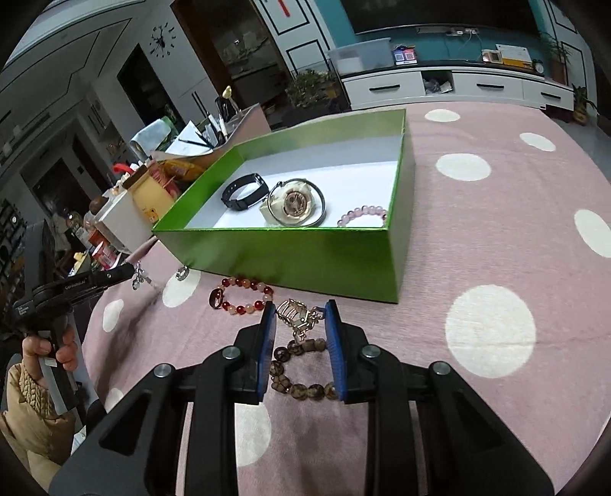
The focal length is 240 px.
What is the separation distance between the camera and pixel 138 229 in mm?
427

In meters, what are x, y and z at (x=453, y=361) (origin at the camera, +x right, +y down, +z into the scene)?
(0.095, 0.071, 0.112)

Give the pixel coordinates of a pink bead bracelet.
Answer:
(360, 213)

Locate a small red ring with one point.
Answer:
(216,298)

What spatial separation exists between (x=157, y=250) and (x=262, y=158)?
0.257m

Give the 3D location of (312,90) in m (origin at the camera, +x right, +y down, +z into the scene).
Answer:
(0.083, -1.309, 1.639)

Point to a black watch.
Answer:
[243,193]

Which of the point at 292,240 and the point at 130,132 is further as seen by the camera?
the point at 130,132

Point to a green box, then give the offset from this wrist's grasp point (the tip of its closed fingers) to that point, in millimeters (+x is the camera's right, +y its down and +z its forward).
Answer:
(306, 260), offset (1, -29, 27)

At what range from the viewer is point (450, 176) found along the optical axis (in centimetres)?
22.2

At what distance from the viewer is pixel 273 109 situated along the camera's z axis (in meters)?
3.160

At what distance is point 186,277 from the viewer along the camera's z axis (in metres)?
0.283

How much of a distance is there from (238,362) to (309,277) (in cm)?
10.6

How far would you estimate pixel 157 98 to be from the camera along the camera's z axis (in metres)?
2.788

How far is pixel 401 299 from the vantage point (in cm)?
15.8

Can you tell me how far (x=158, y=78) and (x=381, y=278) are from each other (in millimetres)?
3507

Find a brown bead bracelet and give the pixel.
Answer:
(302, 368)

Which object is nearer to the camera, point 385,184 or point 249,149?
point 385,184

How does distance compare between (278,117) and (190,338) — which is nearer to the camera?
(190,338)

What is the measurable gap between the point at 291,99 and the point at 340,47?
66.4cm

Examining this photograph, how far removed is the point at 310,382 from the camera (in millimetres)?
141

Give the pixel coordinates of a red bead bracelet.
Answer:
(243, 296)

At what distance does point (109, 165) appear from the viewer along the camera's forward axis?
300.3cm
